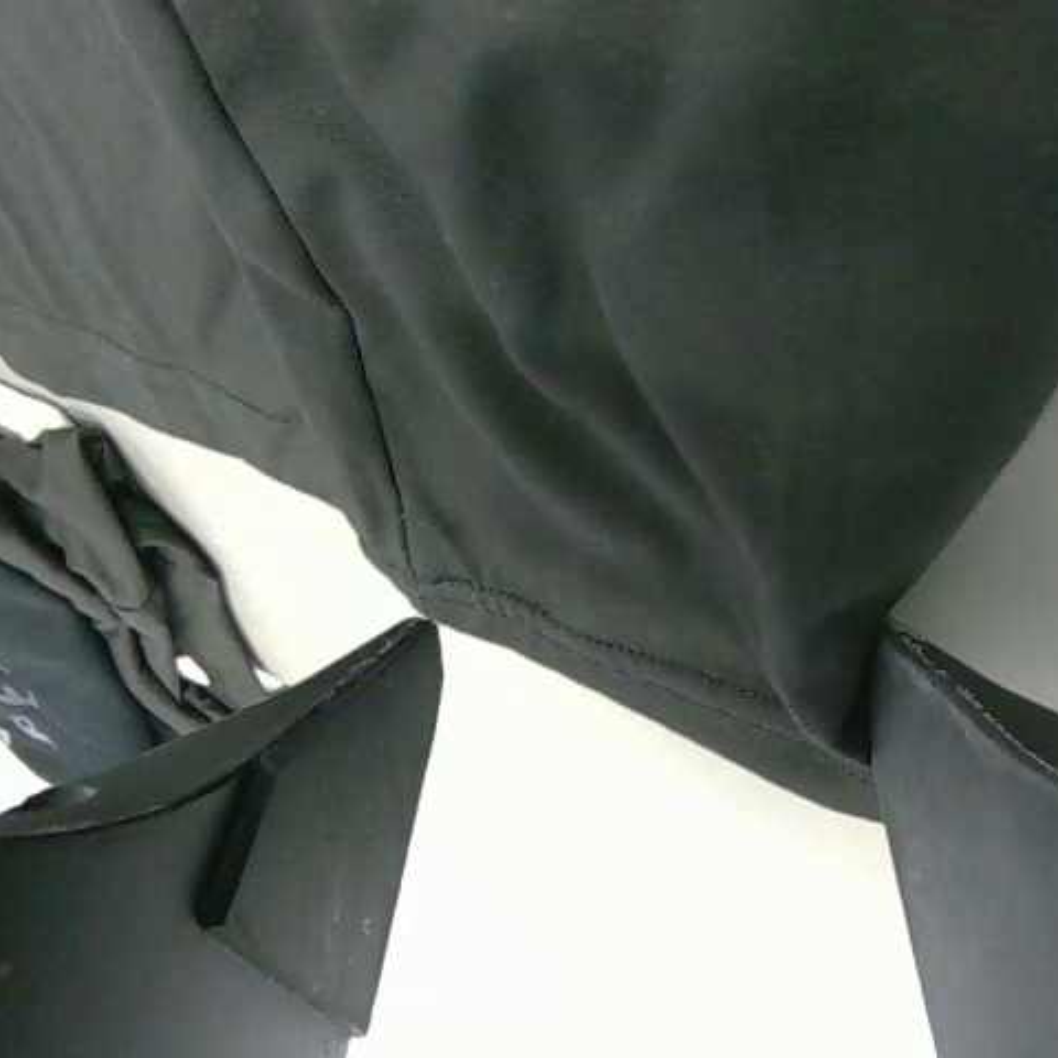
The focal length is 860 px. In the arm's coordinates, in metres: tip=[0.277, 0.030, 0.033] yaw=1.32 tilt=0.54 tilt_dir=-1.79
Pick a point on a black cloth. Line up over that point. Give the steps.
Black cloth: pixel (657, 314)
Where the gripper would land: (680, 594)
Gap right in the picture ≈ -0.005 m
Gap up in the picture ≈ 0.060 m
Picture right, in the arm's axes = (cos(yaw), sin(yaw)) = (cos(1.32), sin(1.32)) = (0.248, 0.969)
Picture up, in the arm's axes = (-sin(yaw), cos(yaw)) = (-0.969, 0.248)
Move = gap right * picture right + gap up * picture up = -0.005 * (0.248, 0.969) + 0.060 * (-0.969, 0.248) = (-0.059, 0.010) m
Target = tip + move = (0.277, 0.030) + (-0.059, 0.010) = (0.218, 0.040) m
Length of the move = sqrt((-0.059)^2 + 0.010^2) = 0.060 m
Lined up before the move (within 0.02 m)? 0.060 >= 0.02, so no
